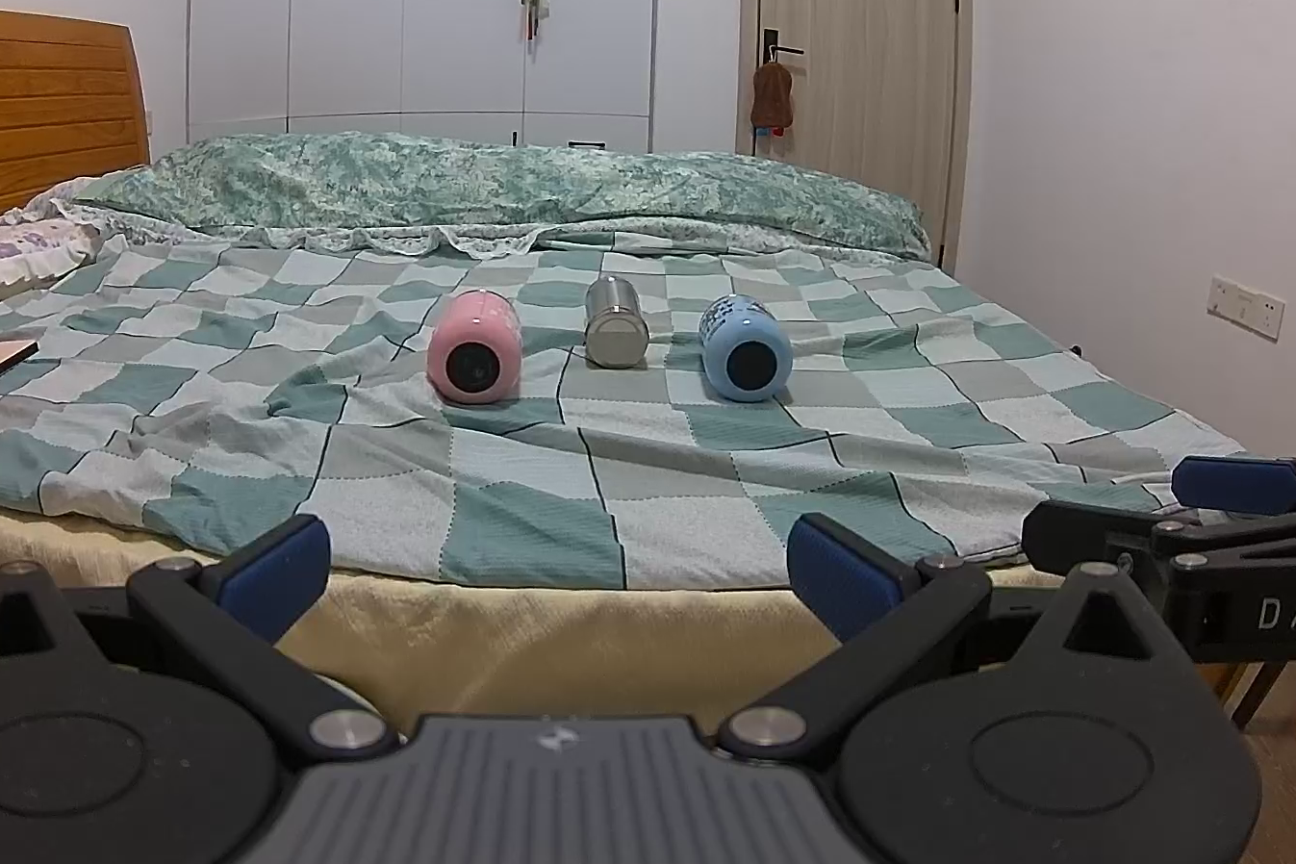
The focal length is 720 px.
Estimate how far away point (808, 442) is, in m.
0.517
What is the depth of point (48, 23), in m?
1.390
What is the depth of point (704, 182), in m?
1.273
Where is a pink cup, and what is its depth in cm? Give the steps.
Location: (475, 345)
Opposite edges: (429, 346), (520, 346)
Size in pixels = 520 - 429 = 91 px
Actual size ≈ 7.6 cm
Depth = focal length × actual size / size in pixels = 720 × 7.6 / 91 = 60.1 cm
